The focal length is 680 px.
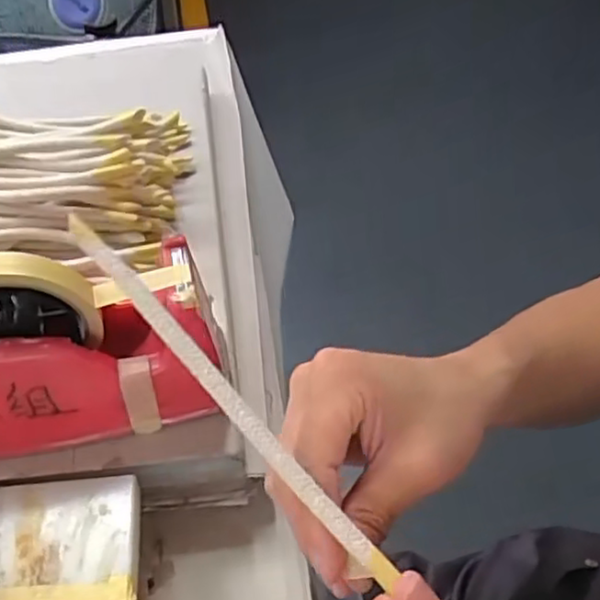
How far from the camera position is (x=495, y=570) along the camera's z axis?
57.4cm

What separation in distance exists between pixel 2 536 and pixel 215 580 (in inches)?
5.27

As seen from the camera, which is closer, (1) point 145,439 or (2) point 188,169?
(1) point 145,439

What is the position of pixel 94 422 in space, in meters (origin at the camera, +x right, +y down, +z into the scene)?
(-0.124, 0.074, 0.389)

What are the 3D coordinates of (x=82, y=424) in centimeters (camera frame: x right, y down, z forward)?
(-13.1, 7.5, 38.6)

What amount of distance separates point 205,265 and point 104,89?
1.157 ft

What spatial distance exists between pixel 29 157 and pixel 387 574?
1.328 ft

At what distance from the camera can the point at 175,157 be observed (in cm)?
58.9

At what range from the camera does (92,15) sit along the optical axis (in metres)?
1.593

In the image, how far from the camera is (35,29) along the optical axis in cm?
159.5

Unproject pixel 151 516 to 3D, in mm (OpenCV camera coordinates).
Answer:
(-102, 148, 436)

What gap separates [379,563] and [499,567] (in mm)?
378

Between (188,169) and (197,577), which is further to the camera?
(188,169)

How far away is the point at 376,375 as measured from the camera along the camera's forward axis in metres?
0.286

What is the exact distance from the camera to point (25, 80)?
757 mm

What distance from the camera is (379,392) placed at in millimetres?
280

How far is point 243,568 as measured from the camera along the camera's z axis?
0.411 m

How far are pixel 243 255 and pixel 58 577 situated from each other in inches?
12.25

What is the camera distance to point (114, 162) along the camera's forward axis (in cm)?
48.6

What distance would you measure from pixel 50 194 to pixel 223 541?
0.274 m
